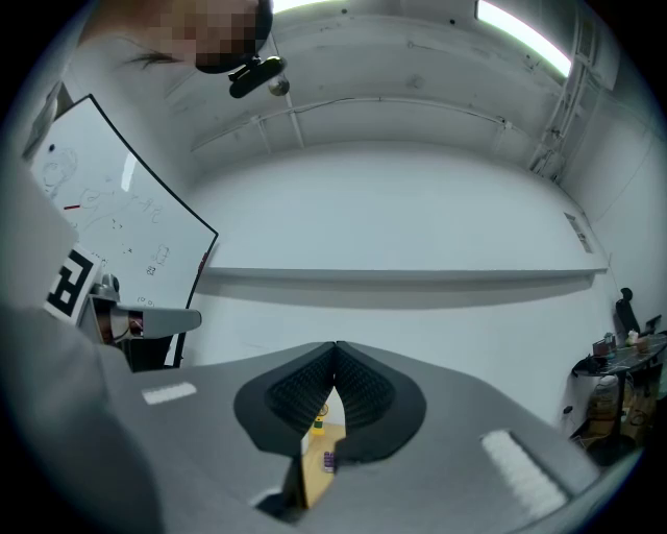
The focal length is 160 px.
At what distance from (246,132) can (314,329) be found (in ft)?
7.057

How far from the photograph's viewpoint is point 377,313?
76.3 centimetres

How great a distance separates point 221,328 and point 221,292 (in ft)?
0.812

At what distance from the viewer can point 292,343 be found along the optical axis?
2.432 feet

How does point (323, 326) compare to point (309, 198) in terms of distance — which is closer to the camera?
point (323, 326)

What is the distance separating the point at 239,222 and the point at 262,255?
0.417 metres

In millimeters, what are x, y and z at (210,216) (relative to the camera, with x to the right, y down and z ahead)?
(-1114, -425, 1146)

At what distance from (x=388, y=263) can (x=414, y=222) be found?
315 millimetres

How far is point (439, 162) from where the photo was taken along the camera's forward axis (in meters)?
1.113

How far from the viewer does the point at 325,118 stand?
126.5 cm

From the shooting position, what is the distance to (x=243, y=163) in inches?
63.64

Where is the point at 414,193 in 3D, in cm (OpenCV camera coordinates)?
(51.8, -47.0, 93.1)

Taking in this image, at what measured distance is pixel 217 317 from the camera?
85.1cm

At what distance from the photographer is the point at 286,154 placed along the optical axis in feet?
4.889

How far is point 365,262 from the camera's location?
0.735 metres

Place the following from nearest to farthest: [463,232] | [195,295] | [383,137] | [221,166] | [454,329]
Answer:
1. [454,329]
2. [463,232]
3. [195,295]
4. [383,137]
5. [221,166]

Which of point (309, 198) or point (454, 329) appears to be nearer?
point (454, 329)
